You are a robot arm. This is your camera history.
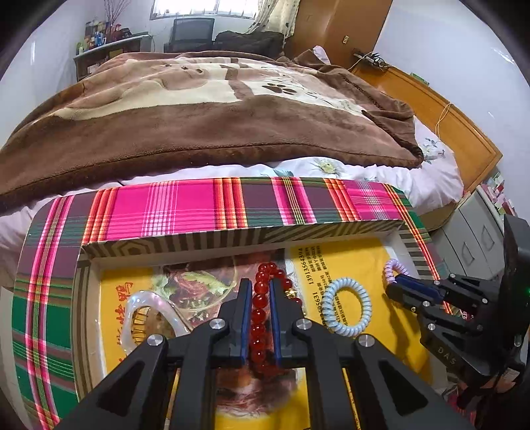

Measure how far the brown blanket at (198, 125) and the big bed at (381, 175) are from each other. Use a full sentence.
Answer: Measured in 3D, the distance from the brown blanket at (198, 125) to the big bed at (381, 175) is 42.8 cm.
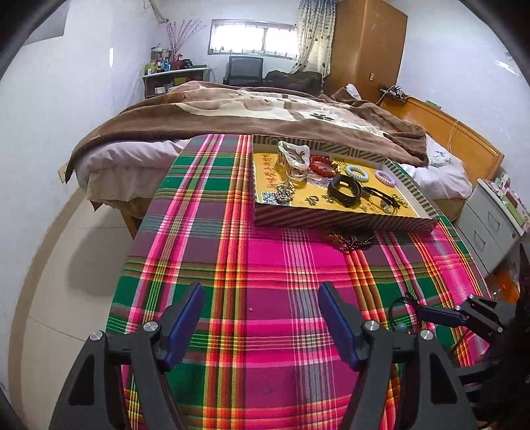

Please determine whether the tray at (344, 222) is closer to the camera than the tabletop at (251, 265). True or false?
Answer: False.
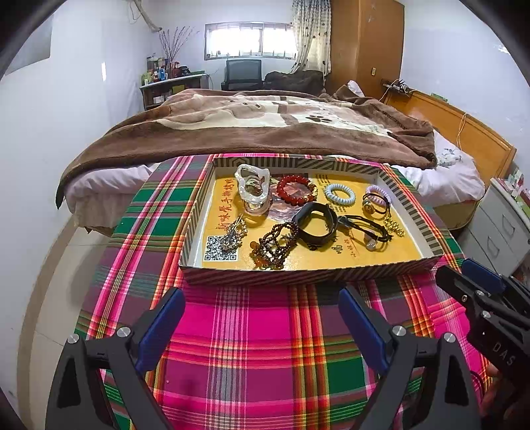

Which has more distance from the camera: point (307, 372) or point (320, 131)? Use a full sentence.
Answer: Of point (320, 131) and point (307, 372), the one farther from the camera is point (320, 131).
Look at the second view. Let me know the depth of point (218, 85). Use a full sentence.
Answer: From the look of it, point (218, 85) is 140.2 cm from the camera.
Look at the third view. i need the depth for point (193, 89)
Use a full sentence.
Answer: The distance between the lens and point (193, 89) is 133.0 cm.
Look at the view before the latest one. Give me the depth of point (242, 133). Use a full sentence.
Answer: Point (242, 133) has a depth from the camera of 55.2 cm.
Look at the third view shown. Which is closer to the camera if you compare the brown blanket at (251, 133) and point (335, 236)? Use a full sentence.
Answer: Of the brown blanket at (251, 133) and point (335, 236), the one in front from the camera's view is point (335, 236).
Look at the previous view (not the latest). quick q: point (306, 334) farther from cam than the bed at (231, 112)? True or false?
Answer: False.
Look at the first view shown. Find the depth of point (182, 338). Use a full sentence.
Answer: Point (182, 338) sits 7.0 cm from the camera.
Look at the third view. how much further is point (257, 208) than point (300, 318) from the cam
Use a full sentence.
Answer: Depth-wise, point (257, 208) exceeds point (300, 318) by 8.5 cm.
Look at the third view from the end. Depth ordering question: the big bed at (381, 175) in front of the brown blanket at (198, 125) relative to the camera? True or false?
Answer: False.
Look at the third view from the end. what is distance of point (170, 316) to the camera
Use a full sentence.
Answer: The z-distance from the camera to point (170, 316) is 9.9 cm.
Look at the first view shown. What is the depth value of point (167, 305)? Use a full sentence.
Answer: Along the camera's viewing axis, point (167, 305) is 10.3 cm out.
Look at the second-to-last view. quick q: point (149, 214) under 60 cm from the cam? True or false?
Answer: True.
